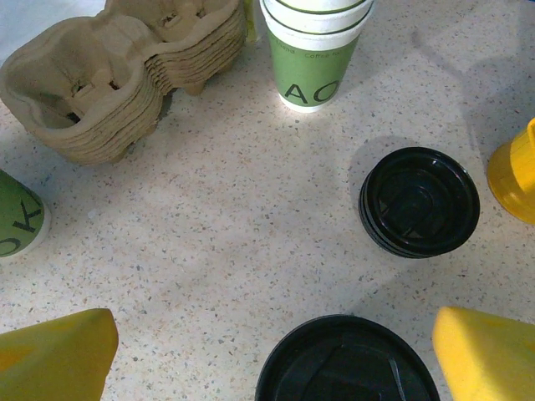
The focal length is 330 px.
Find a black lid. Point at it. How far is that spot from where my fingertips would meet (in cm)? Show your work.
Where the fingertips would meet: pixel (273, 325), depth ≈ 9.3 cm
Black lid: pixel (337, 357), depth ≈ 15.1 cm
Forward = object depth − fingertip depth = 15.1 − 9.3 = 5.8 cm
Right of the fingertips ≈ 3.0 cm
Down from the fingertips ≈ 3.6 cm
Distance = √(forward² + right² + down²) = √(5.8² + 3.0² + 3.6²) = 7.5 cm
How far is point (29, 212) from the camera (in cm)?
27.4
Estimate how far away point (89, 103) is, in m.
0.296
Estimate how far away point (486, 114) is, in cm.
33.0
